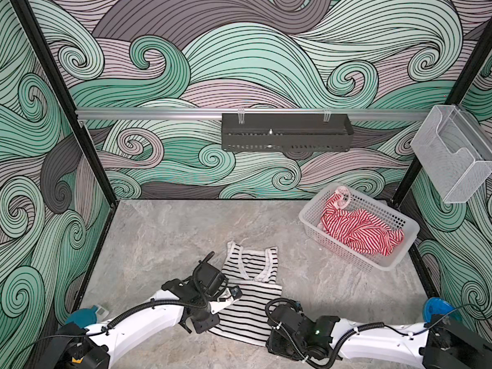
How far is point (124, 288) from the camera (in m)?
0.979
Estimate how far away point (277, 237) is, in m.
1.120
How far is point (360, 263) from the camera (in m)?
0.986
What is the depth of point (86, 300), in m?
0.955
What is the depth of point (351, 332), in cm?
55.5
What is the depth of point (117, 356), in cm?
46.5
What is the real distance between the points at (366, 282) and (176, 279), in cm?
66.1
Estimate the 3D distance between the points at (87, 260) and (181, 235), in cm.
34.7
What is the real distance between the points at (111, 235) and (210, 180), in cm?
43.3
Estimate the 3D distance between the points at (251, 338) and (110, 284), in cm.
50.1
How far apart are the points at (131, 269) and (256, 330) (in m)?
0.475
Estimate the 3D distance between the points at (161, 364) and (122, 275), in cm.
33.3
